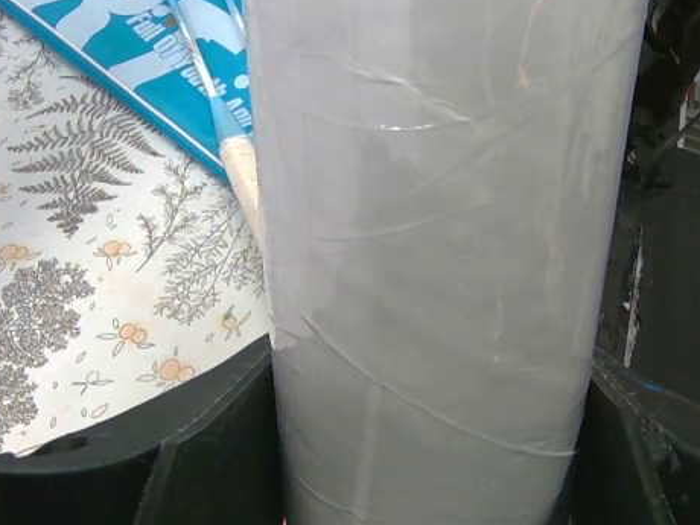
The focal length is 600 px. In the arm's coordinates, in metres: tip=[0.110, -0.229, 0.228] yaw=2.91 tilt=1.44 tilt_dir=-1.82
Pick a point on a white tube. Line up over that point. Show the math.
White tube: pixel (443, 41)
Going straight down, the gripper lands at: (428, 336)
Offset right in the picture ≈ -0.011 m, after correcting for the viewing angle (in raw pixels, the point is right of the landing spot)
Offset up in the picture ≈ -0.005 m, after correcting for the viewing angle (in raw pixels, the point is above the landing spot)
Picture right, in the arm's axes = (cos(yaw), sin(yaw)) = (cos(2.91), sin(2.91)) = (-0.973, 0.230)
Picture up, in the arm's axes = (-sin(yaw), cos(yaw)) = (-0.230, -0.973)
Move = offset right · picture right + offset up · picture up = -0.011 · (-0.973, 0.230) + (-0.005) · (-0.230, -0.973) = (0.012, 0.002) m
New position = tip + move = (0.110, -0.229) + (0.012, 0.002) = (0.122, -0.227) m
Distance to move = √(0.012² + 0.002²) = 0.012 m
Lined up before moving (within 0.02 m)? 0.012 < 0.02, so yes
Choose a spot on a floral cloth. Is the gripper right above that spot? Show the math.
Floral cloth: pixel (113, 282)
Going straight down, the gripper lands at: (428, 336)
Offset right in the picture ≈ -0.169 m
Offset up in the picture ≈ 0.119 m
Picture right, in the arm's axes = (cos(yaw), sin(yaw)) = (cos(2.91), sin(2.91)) = (-0.973, 0.230)
Picture up, in the arm's axes = (-sin(yaw), cos(yaw)) = (-0.230, -0.973)
Move = offset right · picture right + offset up · picture up = -0.169 · (-0.973, 0.230) + 0.119 · (-0.230, -0.973) = (0.137, -0.155) m
New position = tip + move = (0.110, -0.229) + (0.137, -0.155) = (0.247, -0.384) m
Distance to move = √(0.137² + (-0.155)²) = 0.207 m
Lined up (within 0.02 m)? 0.207 ≥ 0.02, so no
